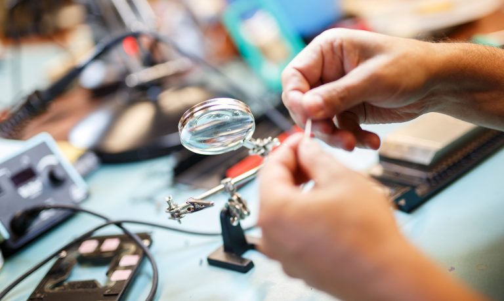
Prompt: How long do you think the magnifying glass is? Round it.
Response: approx. 8 centimeters

